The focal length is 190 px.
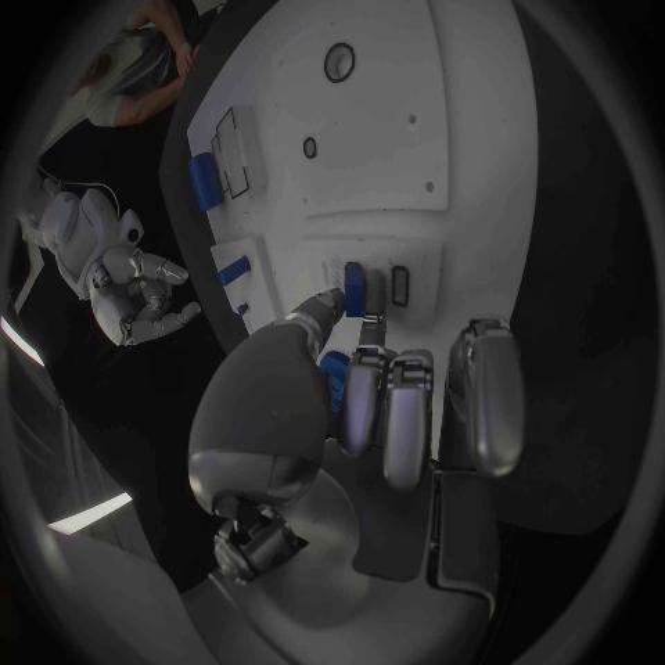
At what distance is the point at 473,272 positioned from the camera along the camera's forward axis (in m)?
0.094

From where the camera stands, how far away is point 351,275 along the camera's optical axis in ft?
0.408

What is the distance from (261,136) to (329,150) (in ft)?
0.274

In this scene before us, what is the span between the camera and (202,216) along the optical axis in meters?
0.269

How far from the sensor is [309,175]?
4.62 inches

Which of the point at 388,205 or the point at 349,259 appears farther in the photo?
the point at 349,259

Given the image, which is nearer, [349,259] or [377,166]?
[377,166]

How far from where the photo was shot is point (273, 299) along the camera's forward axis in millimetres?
225

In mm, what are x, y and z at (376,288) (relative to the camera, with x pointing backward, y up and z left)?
(-122, 24, -27)

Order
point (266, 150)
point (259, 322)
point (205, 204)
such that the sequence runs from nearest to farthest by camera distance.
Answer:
point (266, 150)
point (205, 204)
point (259, 322)

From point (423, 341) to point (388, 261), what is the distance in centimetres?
6.0

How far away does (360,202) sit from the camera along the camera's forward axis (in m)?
0.109

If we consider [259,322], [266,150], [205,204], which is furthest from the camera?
[259,322]

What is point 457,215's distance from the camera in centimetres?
8.5

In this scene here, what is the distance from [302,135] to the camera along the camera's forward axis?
10.3 centimetres

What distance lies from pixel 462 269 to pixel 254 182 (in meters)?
0.177

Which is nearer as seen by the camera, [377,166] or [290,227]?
[377,166]

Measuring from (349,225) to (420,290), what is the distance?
63 millimetres

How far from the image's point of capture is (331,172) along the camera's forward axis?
0.353 feet

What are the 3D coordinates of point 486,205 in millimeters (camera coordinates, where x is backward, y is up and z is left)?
(-73, 56, -82)

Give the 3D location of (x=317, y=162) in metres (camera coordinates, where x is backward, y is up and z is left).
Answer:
(-0.109, 0.095, 0.012)

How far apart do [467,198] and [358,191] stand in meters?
0.066
